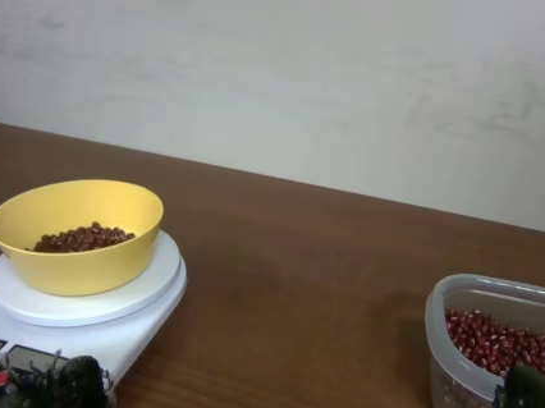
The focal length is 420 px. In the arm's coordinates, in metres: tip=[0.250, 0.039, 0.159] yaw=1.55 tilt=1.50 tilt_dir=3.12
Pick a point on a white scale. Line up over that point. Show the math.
White scale: pixel (0, 317)
Going straight down, the gripper lands: below the picture
Offset right in the picture ≈ -0.206 m
Offset up in the picture ≈ 0.160 m
Picture right, in the arm's axes = (cos(yaw), sin(yaw)) = (cos(1.55), sin(1.55)) = (0.021, 1.000)
Picture up, in the arm's axes = (-sin(yaw), cos(yaw)) = (-1.000, 0.021)
Move = offset right × picture right + offset up × picture up = -0.206 × (0.021, 1.000) + 0.160 × (-1.000, 0.021) = (-0.164, -0.203) m
Target = tip + move = (0.250, 0.039) + (-0.164, -0.203) = (0.086, -0.164) m
Length of the move = √((-0.164)² + (-0.203)²) = 0.261 m
Lined up before the move (within 0.02 m)? 0.261 ≥ 0.02, so no
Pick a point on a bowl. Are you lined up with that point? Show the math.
Bowl: pixel (60, 206)
Going straight down, the gripper lands: below the picture
Offset right in the picture ≈ -0.205 m
Offset up in the picture ≈ 0.254 m
Picture right, in the arm's axes = (cos(yaw), sin(yaw)) = (cos(1.55), sin(1.55)) = (0.021, 1.000)
Picture up, in the arm's axes = (-sin(yaw), cos(yaw)) = (-1.000, 0.021)
Move = offset right × picture right + offset up × picture up = -0.205 × (0.021, 1.000) + 0.254 × (-1.000, 0.021) = (-0.258, -0.200) m
Target = tip + move = (0.250, 0.039) + (-0.258, -0.200) = (-0.008, -0.161) m
Length of the move = √((-0.258)² + (-0.200)²) = 0.326 m
Lined up (within 0.02 m)? 0.326 ≥ 0.02, so no
